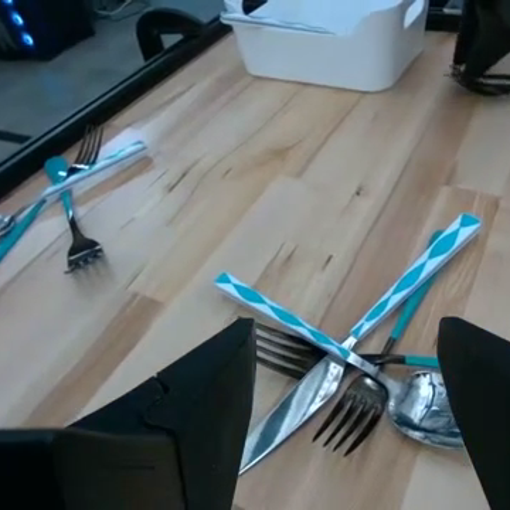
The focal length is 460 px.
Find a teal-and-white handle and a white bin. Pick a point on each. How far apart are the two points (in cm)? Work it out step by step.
Teal-and-white handle: pixel (463, 228), depth ≈ 29.9 cm
White bin: pixel (335, 43), depth ≈ 44.4 cm
Gap in the image plane ≈ 20.4 cm
Depth gap = 44.4 - 29.9 = 14.5 cm
Distance = √(gap in the image plane² + depth gap²) = √(20.4² + 14.5²) = 25.0 cm
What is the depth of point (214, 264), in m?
0.324
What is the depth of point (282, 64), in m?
0.495
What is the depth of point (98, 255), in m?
0.343
